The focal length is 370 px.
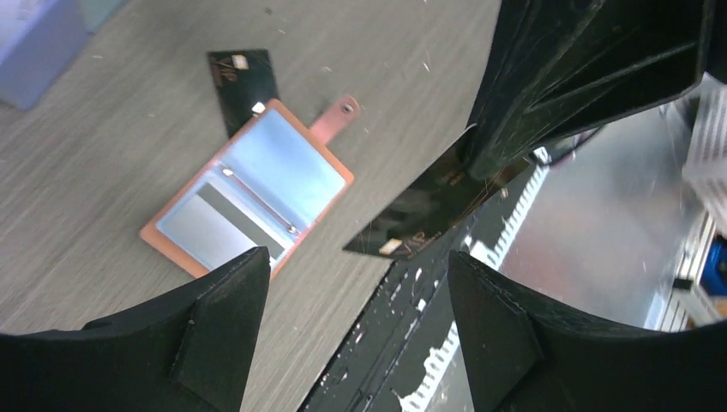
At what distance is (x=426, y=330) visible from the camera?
405mm

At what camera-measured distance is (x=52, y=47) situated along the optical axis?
23.8 cm

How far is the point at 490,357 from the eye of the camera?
0.321 feet

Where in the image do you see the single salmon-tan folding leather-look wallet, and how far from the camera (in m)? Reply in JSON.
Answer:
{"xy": [286, 164], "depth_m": 0.329}

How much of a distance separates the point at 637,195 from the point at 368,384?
561mm

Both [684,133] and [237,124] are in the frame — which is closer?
[237,124]

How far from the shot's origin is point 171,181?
29.4 cm

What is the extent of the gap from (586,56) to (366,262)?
11.32 inches

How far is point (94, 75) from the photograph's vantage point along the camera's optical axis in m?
0.272

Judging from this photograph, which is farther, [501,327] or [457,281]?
[457,281]

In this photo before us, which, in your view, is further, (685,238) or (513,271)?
(685,238)

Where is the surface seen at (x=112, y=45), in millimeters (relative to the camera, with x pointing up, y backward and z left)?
(123, -278, 190)

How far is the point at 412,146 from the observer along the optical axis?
40.7 cm

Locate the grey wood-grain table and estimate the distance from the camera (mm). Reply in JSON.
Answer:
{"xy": [111, 172], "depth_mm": 275}

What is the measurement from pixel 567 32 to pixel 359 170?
28.2 centimetres

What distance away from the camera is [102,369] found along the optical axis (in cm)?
5.4

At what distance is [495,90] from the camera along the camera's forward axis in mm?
128

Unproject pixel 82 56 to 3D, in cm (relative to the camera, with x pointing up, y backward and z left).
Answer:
(11.1, -26.9, 20.6)

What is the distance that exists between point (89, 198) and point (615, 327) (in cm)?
31.9
